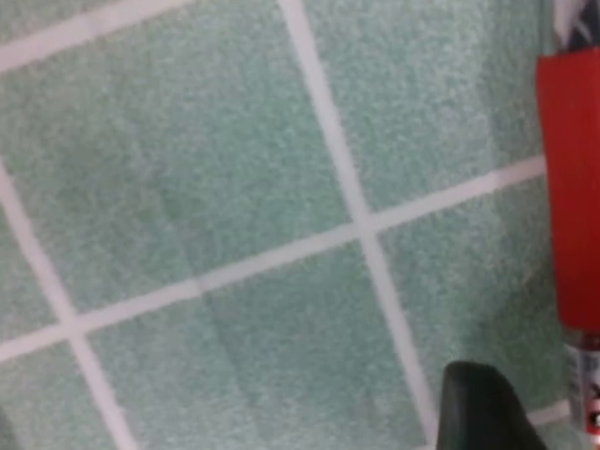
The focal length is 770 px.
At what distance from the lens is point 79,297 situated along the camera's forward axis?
112 mm

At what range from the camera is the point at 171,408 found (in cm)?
11.6

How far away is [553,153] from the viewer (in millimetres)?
104

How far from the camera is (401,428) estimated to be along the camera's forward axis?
0.117 m

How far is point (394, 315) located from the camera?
4.45 inches

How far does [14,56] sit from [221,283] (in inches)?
1.64

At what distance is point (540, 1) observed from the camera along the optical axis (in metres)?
0.103

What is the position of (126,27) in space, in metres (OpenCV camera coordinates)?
(-0.023, -0.026, 0.104)

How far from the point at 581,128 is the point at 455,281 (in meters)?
0.027

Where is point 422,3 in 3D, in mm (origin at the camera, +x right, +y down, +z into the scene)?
(16, -29, 104)

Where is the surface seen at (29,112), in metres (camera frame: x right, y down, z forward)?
(-0.037, -0.015, 0.107)

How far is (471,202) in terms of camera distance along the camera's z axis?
109 mm

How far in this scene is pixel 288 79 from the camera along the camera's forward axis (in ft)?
0.347

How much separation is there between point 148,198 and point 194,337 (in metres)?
0.022

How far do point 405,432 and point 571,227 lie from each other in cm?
3.9

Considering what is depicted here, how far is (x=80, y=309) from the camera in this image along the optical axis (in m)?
0.113

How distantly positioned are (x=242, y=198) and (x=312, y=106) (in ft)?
0.053

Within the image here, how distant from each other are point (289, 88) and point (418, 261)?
0.101 ft
